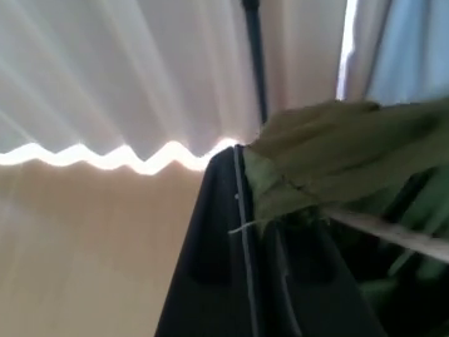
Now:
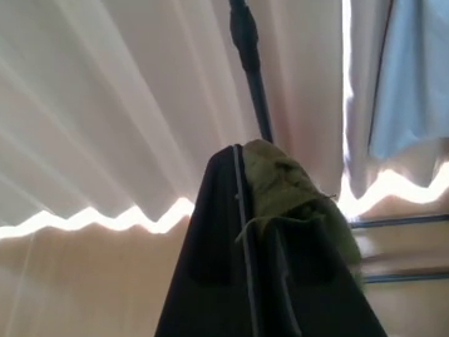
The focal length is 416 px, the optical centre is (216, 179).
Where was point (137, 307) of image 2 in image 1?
[118, 244]
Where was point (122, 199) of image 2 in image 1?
[113, 138]
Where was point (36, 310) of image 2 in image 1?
[20, 238]
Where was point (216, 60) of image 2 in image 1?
[218, 0]
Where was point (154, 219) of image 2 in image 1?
[143, 159]
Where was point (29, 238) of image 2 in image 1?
[17, 168]
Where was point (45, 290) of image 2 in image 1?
[30, 219]
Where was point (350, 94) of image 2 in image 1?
[350, 49]
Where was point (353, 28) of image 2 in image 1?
out of view
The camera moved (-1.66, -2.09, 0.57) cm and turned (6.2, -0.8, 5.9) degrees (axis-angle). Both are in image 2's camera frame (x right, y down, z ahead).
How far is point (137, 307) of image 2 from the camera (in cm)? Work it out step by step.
Same point in image 1: (118, 244)
Lens distortion: small
Without the rotation = (118, 244) rotated by (-6.2, 0.8, -5.9) degrees = (131, 300)
Shift in y = 300 - 307 = -7 px, too small to triangulate
Estimated depth ≈ 131.5 cm
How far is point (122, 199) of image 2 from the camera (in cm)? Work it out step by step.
Same point in image 1: (113, 138)
Lens distortion: small
Without the rotation = (113, 138) rotated by (-6.2, 0.8, -5.9) degrees = (118, 194)
Shift in y = 194 - 199 = -5 px, too small to triangulate
Estimated depth ≈ 138.0 cm
